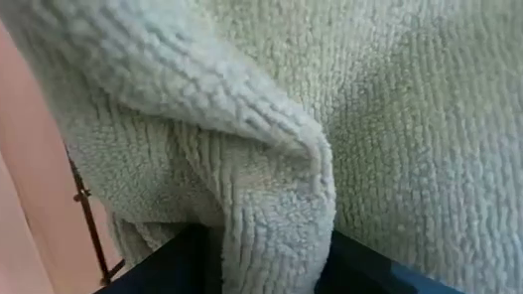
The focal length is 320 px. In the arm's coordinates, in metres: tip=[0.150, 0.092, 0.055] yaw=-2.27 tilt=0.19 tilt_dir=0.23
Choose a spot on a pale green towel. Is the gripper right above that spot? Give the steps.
Pale green towel: at (275, 238)
Spot straight below the gripper: (257, 234)
Offset right in the image ≈ 0.006 m
Offset up in the image ≈ 0.013 m
Image right, in the arm's axes = (cos(yaw), sin(yaw)) = (cos(-2.27), sin(-2.27)) = (-0.644, -0.765)
Image up, in the arm's axes = (-sin(yaw), cos(yaw)) = (0.765, -0.644)
Move = offset right * image right + offset up * image up = 0.006 * (-0.644, -0.765) + 0.013 * (0.765, -0.644) = (0.006, -0.013) m
Target = tip + move = (0.150, 0.092) + (0.006, -0.013) = (0.156, 0.079) m
Length of the move = sqrt(0.006^2 + (-0.013)^2) = 0.014 m
Lined up (within 0.02 m)? 0.014 < 0.02, so yes
